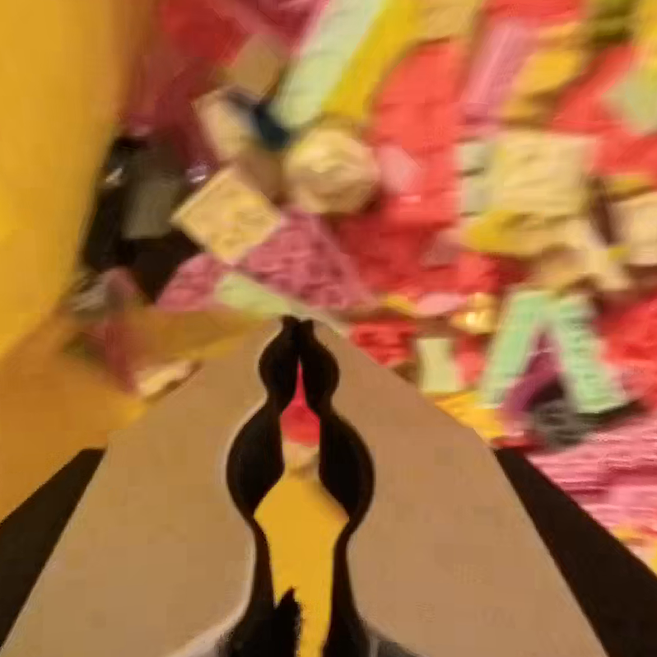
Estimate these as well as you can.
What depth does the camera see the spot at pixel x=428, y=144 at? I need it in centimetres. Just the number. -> 12.8
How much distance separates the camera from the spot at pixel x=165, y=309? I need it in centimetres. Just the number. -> 16.0
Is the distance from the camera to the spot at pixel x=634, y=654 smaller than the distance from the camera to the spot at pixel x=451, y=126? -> Yep
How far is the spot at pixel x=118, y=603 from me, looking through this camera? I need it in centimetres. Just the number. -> 7.0
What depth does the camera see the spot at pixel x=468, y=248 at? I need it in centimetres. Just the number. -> 13.9
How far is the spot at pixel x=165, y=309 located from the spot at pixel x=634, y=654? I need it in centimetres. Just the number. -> 12.3
